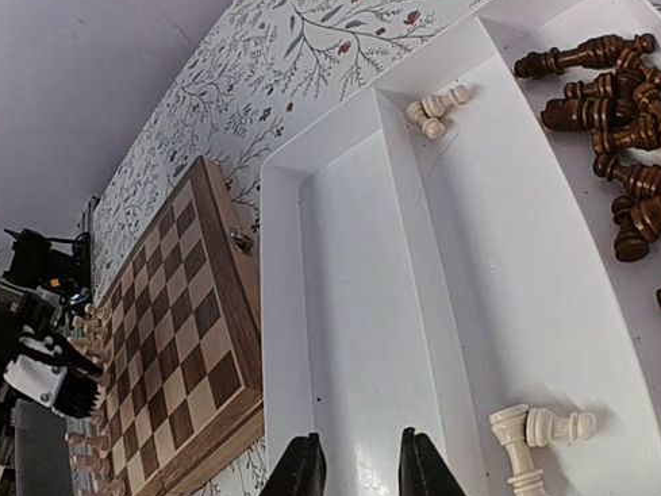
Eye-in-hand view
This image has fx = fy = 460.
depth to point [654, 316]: 15 cm
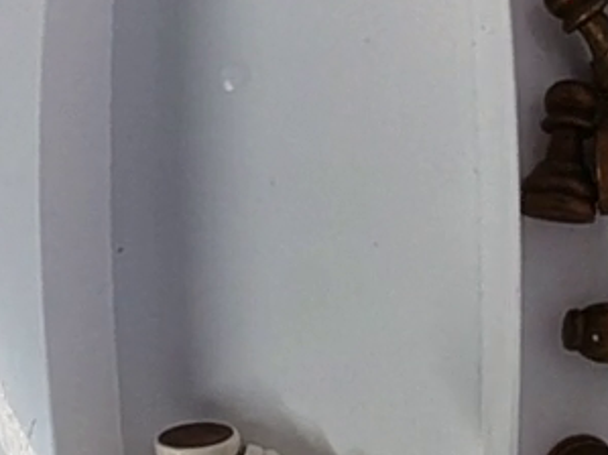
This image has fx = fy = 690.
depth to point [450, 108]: 14 cm
